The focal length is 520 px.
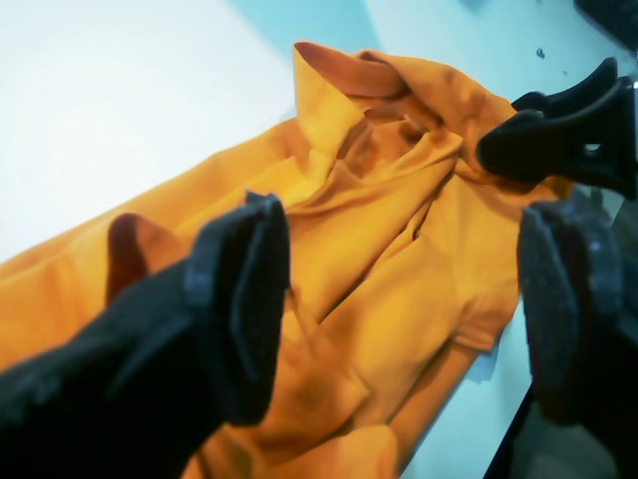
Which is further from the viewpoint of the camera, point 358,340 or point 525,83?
point 525,83

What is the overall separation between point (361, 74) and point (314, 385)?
0.18 meters

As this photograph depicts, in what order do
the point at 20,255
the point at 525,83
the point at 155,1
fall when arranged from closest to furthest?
the point at 20,255
the point at 155,1
the point at 525,83

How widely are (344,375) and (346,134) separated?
12.8 centimetres

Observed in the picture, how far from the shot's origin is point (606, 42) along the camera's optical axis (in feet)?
1.66

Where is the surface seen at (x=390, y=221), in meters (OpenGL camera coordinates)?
(0.037, 0.009, -0.266)

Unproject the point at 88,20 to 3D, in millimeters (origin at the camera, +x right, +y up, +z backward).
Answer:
(-100, 97, -258)

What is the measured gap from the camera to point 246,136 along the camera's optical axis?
0.26 metres

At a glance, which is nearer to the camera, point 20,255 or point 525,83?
point 20,255

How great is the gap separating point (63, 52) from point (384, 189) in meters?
0.15

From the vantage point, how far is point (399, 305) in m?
0.24

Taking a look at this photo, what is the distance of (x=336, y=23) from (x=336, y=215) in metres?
0.14

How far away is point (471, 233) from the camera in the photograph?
0.29 metres

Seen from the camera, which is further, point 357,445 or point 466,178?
point 466,178

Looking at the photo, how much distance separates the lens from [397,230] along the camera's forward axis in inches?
10.60

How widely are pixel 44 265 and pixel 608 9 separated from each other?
56.4 cm

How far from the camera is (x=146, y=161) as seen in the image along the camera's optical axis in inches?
9.22

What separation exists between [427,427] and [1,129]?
8.23 inches

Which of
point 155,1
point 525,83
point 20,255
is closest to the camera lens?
point 20,255

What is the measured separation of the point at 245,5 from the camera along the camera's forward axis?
30.1 centimetres

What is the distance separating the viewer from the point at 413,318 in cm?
24.0

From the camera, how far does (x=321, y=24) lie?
32.1 centimetres

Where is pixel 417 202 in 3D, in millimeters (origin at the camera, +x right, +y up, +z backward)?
(55, 20, -282)
